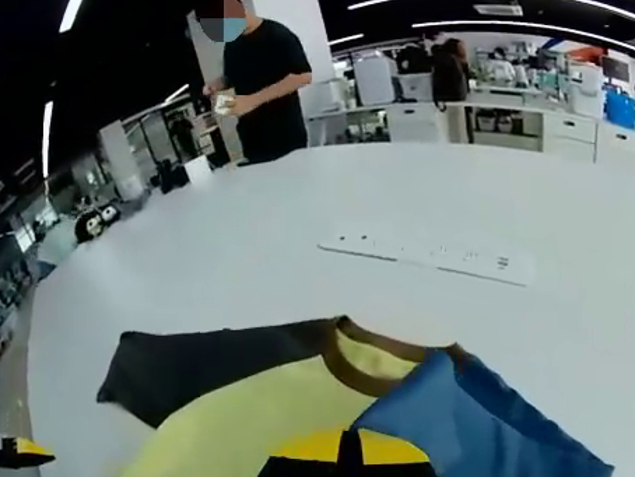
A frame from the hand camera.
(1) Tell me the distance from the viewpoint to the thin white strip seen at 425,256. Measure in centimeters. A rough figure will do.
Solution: I'd say 36 cm.
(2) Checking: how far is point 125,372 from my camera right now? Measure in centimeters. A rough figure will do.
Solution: 30 cm from the camera.
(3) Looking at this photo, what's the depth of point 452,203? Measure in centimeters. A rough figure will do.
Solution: The camera is 46 cm from point 452,203.
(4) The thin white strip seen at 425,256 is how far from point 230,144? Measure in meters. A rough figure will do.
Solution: Estimated: 3.23 m.
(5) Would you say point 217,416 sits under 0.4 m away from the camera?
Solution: yes
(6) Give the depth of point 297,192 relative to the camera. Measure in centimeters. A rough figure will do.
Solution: It's 69 cm away.
